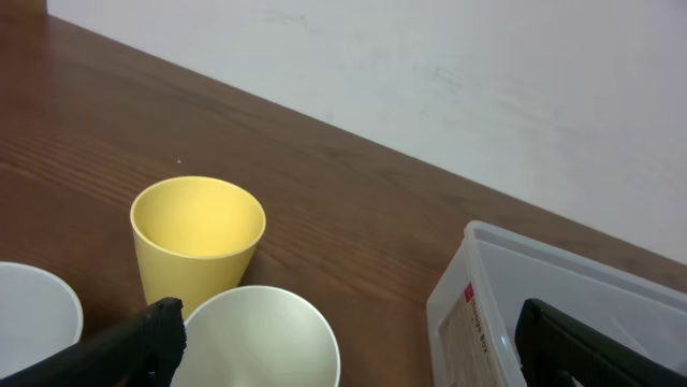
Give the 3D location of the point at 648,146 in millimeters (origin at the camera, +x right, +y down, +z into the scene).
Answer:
(475, -81, 556)

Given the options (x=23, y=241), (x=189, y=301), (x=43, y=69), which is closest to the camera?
(x=189, y=301)

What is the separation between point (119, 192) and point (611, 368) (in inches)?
14.49

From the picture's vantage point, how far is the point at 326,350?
18.0 cm

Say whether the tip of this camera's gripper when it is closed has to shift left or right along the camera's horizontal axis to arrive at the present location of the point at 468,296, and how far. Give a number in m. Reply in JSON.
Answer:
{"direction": "right", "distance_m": 0.081}

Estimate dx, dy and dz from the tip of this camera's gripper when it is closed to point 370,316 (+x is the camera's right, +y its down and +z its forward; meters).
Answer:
(0.017, 0.071, 0.213)

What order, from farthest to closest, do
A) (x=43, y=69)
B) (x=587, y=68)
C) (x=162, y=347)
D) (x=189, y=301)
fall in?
(x=587, y=68), (x=43, y=69), (x=189, y=301), (x=162, y=347)

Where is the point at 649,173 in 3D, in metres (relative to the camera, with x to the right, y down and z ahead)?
(0.495, -0.039, 0.578)

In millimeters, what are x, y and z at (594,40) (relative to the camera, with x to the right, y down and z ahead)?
(340, -221, 489)

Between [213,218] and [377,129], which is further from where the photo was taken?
[377,129]

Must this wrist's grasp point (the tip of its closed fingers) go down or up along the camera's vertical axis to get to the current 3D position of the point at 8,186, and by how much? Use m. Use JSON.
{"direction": "up", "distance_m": 0.042}

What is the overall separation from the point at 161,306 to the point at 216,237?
191mm

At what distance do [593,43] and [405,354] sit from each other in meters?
0.499

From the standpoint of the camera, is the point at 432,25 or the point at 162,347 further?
the point at 432,25

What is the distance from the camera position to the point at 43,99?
39.2 cm

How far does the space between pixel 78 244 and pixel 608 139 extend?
696 mm

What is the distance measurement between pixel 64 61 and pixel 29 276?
459 mm

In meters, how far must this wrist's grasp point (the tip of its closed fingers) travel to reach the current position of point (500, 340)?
0.141

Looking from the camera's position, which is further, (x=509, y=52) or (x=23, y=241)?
(x=509, y=52)

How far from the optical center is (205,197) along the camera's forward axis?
25.2 cm

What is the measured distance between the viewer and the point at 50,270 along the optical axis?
0.241 meters

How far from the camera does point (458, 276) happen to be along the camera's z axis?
10.69 inches

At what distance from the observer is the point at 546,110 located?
54.4 centimetres

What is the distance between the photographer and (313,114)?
1.966ft

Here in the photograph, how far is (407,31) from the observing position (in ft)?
1.689

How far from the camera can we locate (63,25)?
0.567 meters

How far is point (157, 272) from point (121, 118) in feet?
0.981
